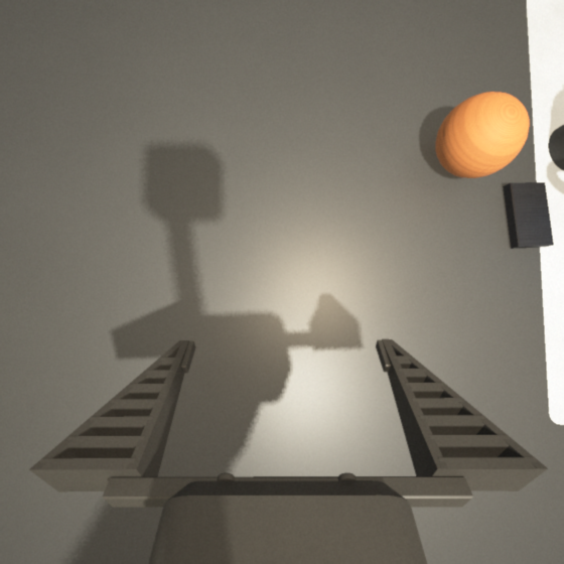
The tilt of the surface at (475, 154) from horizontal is 63°.
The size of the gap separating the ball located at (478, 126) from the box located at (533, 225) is 24 millimetres.
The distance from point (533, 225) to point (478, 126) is 101 millimetres.
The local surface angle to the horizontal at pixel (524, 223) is 0°.
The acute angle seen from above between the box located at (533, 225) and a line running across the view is 87°.
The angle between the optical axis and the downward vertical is 7°.
